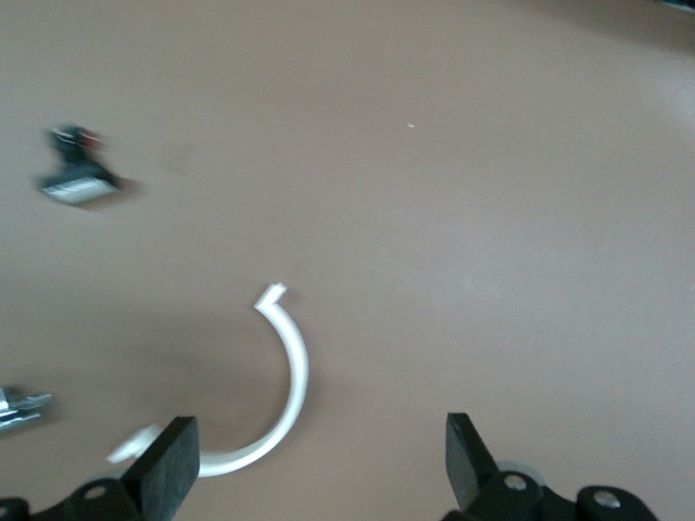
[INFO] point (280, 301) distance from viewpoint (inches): 15.1
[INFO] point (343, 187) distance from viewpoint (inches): 15.5
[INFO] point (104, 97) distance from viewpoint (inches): 14.9
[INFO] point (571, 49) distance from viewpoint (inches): 16.5
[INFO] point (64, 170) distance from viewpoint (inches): 13.8
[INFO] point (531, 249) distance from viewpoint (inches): 16.0
